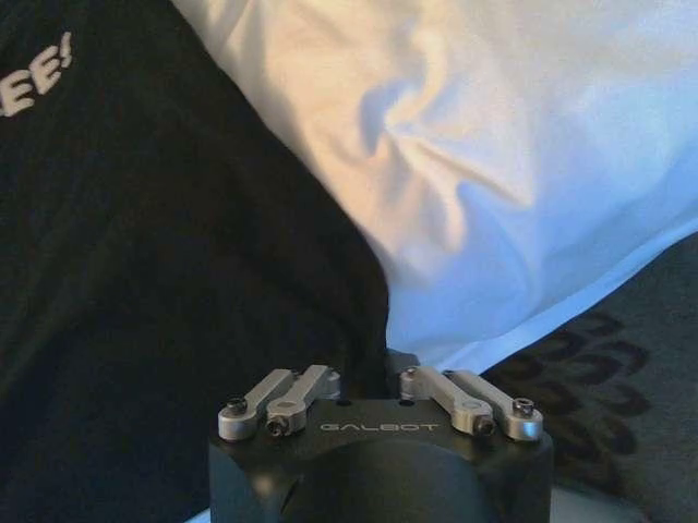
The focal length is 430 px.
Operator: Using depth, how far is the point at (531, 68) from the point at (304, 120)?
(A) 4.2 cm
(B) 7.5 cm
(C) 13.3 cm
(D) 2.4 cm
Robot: C
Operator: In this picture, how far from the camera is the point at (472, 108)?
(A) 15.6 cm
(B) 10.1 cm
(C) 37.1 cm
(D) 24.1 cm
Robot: D
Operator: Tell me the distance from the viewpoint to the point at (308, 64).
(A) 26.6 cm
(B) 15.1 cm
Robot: A
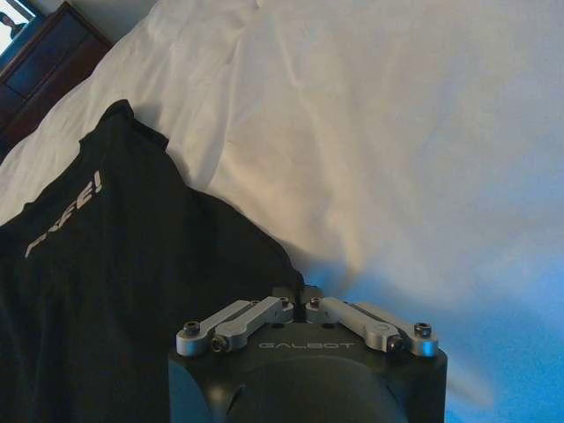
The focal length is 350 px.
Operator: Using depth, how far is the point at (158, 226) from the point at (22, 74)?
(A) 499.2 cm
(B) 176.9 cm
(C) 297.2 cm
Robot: C
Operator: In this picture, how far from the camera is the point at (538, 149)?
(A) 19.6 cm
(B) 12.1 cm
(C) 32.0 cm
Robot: A
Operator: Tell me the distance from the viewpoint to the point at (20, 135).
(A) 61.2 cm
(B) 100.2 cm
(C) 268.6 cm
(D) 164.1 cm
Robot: C
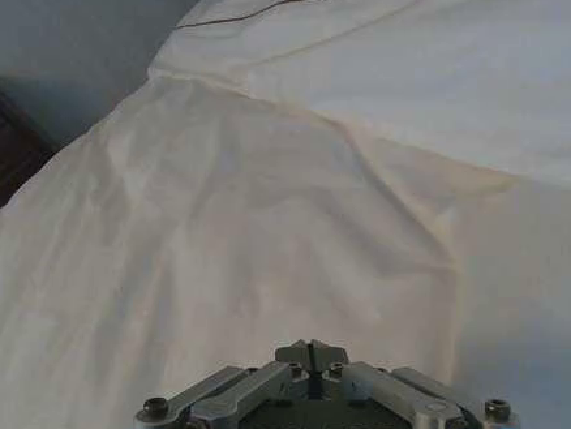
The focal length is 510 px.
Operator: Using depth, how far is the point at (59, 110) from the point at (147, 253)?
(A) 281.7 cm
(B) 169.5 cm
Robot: A
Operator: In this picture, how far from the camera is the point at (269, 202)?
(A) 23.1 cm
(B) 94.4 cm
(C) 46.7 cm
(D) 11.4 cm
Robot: C
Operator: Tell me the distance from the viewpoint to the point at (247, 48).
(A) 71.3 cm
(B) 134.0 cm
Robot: A
